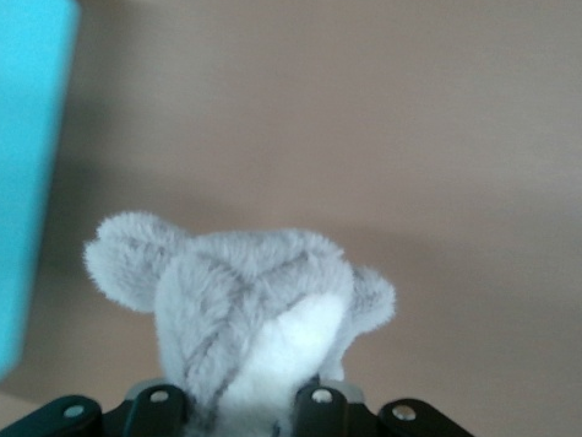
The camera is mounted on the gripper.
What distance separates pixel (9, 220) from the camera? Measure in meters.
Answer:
0.325
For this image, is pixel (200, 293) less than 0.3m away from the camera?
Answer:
yes
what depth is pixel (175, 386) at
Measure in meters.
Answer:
0.129
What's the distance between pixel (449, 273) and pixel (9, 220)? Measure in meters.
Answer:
0.315
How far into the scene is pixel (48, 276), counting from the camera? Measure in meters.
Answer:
0.369
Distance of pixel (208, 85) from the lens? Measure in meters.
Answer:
0.336
